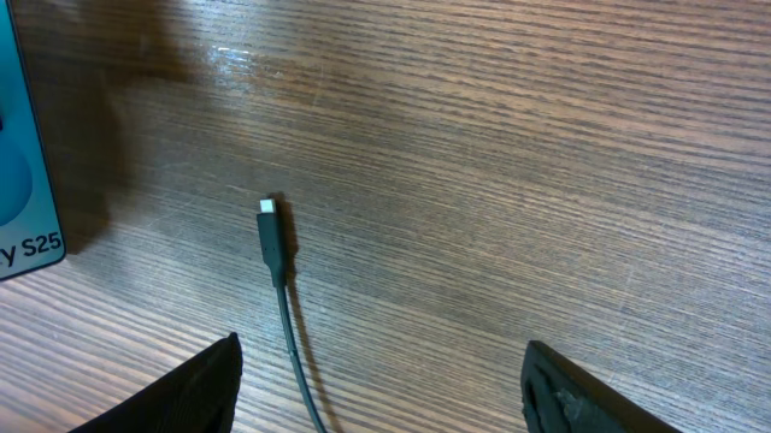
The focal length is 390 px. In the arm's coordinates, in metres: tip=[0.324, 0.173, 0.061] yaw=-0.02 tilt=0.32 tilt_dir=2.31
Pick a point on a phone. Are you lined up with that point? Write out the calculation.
Phone: pixel (33, 248)
Going straight down, the gripper lands at: (421, 266)
Error right in the picture ≈ -0.194 m
Error up in the picture ≈ -0.003 m
Picture right, in the arm's axes = (cos(yaw), sin(yaw)) = (cos(-0.02), sin(-0.02)) = (1.000, -0.020)
Picture up, in the arm's axes = (-sin(yaw), cos(yaw)) = (0.020, 1.000)
Move = error right × picture right + error up × picture up = -0.194 × (1.000, -0.020) + (-0.003) × (0.020, 1.000) = (-0.194, 0.001) m
Target = tip + move = (0.324, 0.173) + (-0.194, 0.001) = (0.130, 0.174) m
Distance to move = √((-0.194)² + 0.001²) = 0.194 m
Lined up (within 0.02 m)? 0.194 ≥ 0.02, so no
